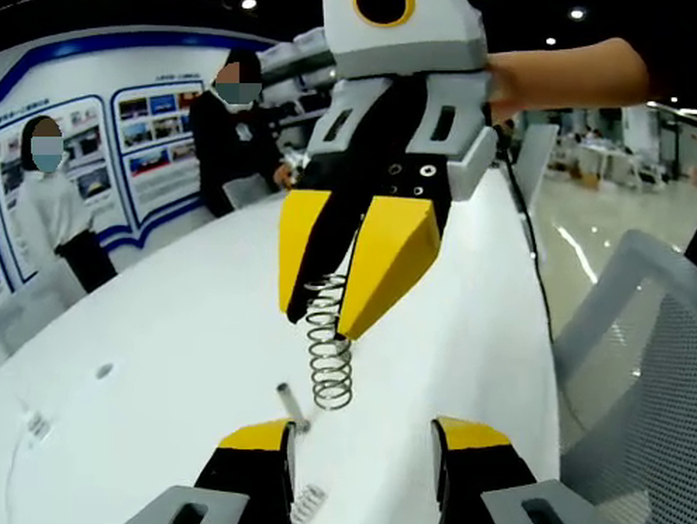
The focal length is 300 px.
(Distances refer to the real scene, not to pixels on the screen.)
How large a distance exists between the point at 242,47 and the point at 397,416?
3.576 metres

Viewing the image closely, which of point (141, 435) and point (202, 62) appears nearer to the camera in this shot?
point (141, 435)

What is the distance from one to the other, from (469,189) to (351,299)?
6.0cm

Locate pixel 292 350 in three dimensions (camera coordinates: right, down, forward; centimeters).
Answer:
(-7.0, 10.8, 35.4)

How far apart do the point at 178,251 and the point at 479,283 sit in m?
0.924

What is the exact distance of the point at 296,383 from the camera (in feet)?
0.984

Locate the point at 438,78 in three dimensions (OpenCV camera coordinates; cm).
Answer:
(4.2, -8.8, 11.8)

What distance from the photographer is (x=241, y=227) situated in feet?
3.289

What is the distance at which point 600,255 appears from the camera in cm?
184.2

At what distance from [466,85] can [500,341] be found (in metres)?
0.282

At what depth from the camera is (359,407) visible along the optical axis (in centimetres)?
25.8

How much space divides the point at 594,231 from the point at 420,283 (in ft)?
9.724

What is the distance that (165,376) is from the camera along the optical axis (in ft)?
1.080

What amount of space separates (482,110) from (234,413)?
32.6cm

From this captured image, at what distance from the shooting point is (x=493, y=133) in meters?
0.102

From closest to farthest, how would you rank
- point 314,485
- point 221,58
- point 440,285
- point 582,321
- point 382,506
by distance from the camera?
point 382,506
point 314,485
point 582,321
point 440,285
point 221,58

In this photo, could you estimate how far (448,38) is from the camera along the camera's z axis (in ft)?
0.324

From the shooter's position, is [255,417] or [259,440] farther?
[255,417]

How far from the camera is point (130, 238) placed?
5.891 ft

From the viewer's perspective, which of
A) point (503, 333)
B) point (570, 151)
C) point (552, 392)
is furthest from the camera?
point (570, 151)

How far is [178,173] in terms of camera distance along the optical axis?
2133 mm

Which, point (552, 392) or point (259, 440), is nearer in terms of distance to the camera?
point (259, 440)

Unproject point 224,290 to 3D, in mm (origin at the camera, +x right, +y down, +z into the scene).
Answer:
(-242, 54, 546)
